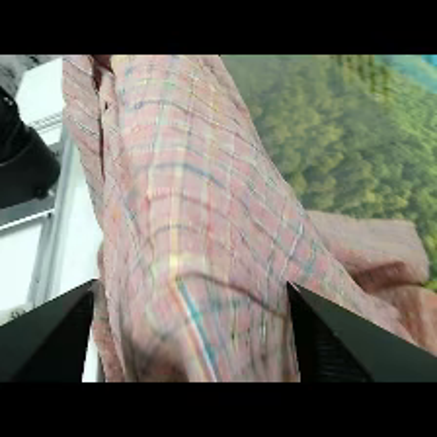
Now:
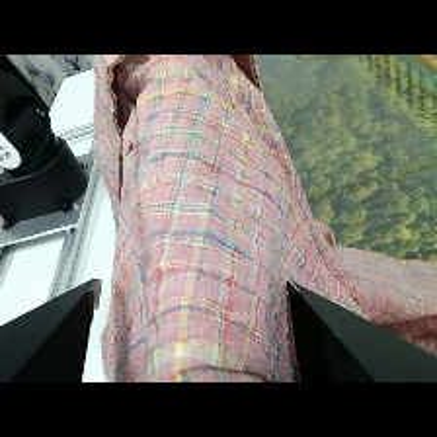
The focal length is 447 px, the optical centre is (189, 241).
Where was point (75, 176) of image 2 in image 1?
[47, 164]
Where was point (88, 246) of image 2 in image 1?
[67, 230]
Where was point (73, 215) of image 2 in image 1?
[48, 201]
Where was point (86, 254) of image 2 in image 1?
[66, 238]
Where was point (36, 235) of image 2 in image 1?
[13, 222]
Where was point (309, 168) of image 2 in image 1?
[280, 145]
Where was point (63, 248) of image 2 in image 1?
[42, 233]
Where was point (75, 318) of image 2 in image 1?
on the gripper
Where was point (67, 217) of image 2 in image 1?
[43, 203]
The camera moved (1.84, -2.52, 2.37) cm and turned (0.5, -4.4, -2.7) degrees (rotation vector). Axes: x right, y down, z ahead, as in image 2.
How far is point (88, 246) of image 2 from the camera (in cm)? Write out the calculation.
In image 1: (67, 230)
Lens distortion: small
Without the rotation = (67, 230) rotated by (-0.5, 4.4, 2.7) degrees = (104, 229)
Shift in y = 229 − 246 = -17 px
Pixels from centre = 229 − 241 = -12 px
Depth = (focal length × move down − pixels from centre × move ahead) / shift = (447 × (-2.52) − (-12) × 2.37) / (-17) = (-1126.44 − (-28.44)) / (-17) = -1098 / (-17) = 64.6 cm
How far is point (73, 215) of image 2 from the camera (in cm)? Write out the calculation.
In image 1: (48, 201)
Lens distortion: small
Without the rotation = (48, 201) rotated by (-0.5, 4.4, 2.7) degrees = (87, 200)
Shift in y = 200 − 215 = -15 px
Pixels from centre = 200 − 241 = -41 px
Depth = (focal length × move down − pixels from centre × move ahead) / shift = (447 × (-2.52) − (-41) × 2.37) / (-15) = (-1126.44 − (-97.17)) / (-15) = -1029.27 / (-15) = 68.6 cm
